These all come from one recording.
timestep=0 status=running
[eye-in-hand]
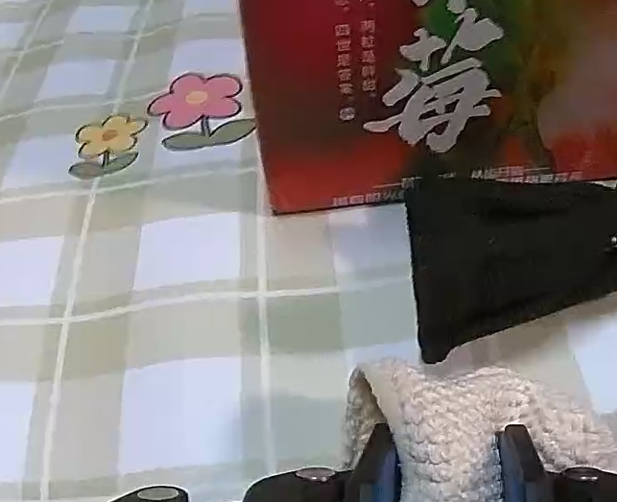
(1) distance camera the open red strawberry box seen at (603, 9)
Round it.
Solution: It's roughly 0.19 m from the lens.
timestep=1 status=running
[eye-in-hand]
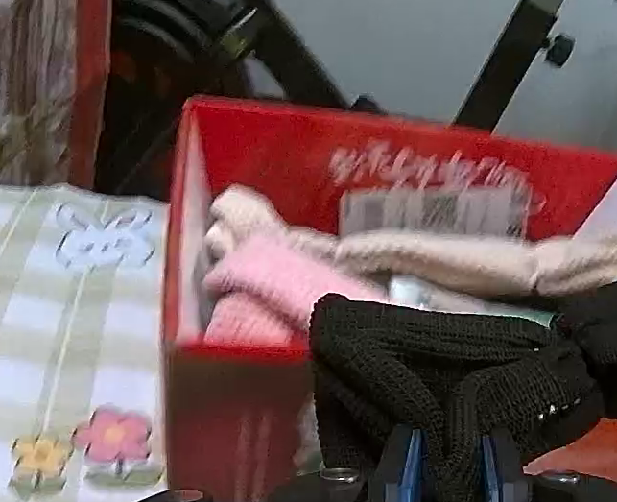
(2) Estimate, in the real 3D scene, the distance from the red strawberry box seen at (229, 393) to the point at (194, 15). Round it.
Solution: My estimate is 0.96 m.
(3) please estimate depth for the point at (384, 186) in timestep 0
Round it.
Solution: It's roughly 0.24 m from the lens.
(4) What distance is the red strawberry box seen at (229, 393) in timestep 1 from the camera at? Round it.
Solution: 0.24 m from the camera.
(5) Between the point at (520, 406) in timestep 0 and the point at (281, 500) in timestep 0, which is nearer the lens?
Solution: Should be the point at (281, 500) in timestep 0.
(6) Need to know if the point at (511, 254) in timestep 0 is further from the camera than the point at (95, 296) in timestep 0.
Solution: No
